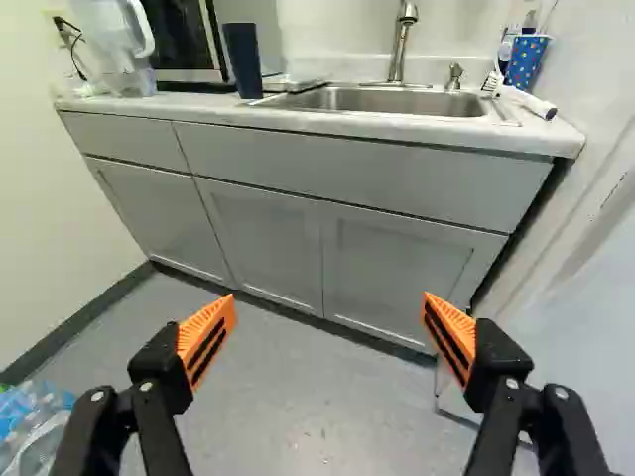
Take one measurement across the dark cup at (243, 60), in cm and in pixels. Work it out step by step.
Physical size ≈ 8.0 cm
Opposite edges: (230, 62), (259, 58)
Size in the image = √((259 - 230)² + (62 - 58)²) = 29 px
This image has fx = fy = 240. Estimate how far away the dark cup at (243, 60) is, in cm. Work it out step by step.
Depth = focal length × physical size / size in the image = 240 × 8.0 / 29 = 66.2 cm
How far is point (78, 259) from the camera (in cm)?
106.7
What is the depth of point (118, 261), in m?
1.219
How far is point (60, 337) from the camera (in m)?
1.040
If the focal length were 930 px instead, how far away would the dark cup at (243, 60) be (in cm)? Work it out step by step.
Depth = focal length × physical size / size in the image = 930 × 8.0 / 29 = 256.6 cm
